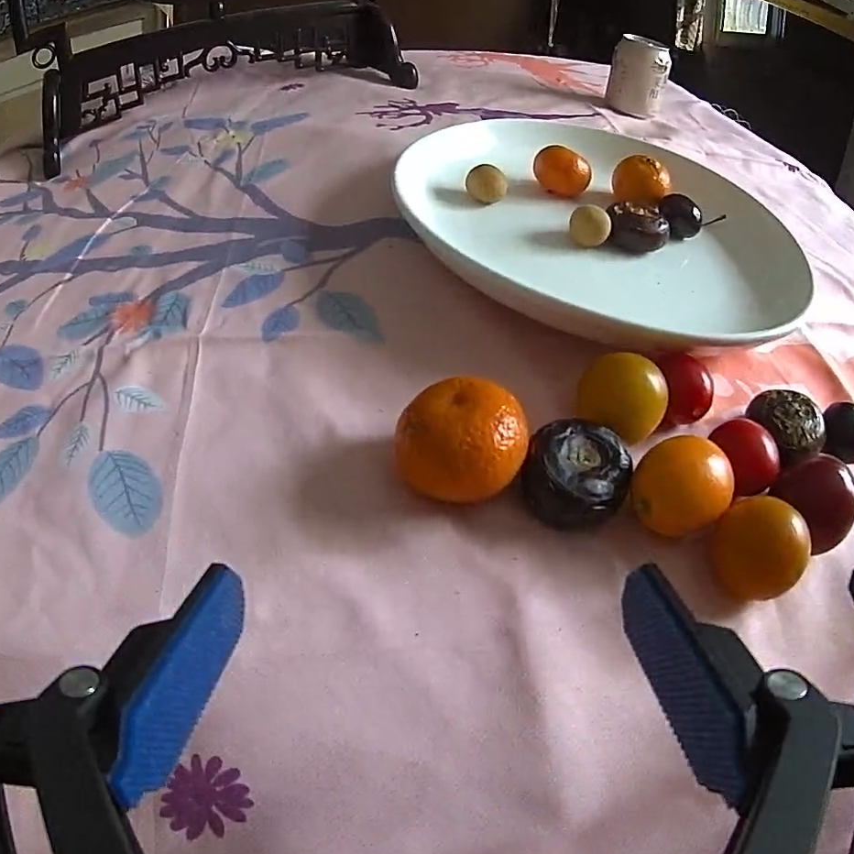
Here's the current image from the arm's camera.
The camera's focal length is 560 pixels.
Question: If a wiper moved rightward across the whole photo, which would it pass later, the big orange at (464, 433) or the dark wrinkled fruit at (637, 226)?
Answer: the dark wrinkled fruit

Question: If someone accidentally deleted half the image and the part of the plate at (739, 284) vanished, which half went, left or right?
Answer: right

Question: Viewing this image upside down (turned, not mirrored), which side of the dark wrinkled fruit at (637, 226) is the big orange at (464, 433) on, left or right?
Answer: right

